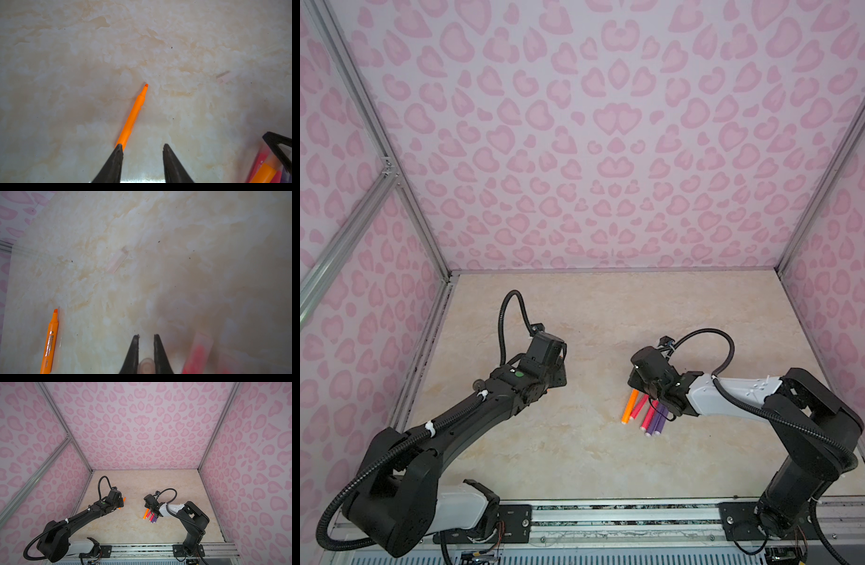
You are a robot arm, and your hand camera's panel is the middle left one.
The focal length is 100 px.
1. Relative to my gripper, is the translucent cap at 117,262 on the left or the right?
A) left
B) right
A
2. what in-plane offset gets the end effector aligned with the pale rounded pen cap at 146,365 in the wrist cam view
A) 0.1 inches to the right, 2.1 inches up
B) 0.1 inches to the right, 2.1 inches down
B
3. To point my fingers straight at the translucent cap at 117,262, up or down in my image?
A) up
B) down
A
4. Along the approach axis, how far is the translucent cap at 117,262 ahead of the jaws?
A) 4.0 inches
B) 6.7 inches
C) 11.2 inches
A
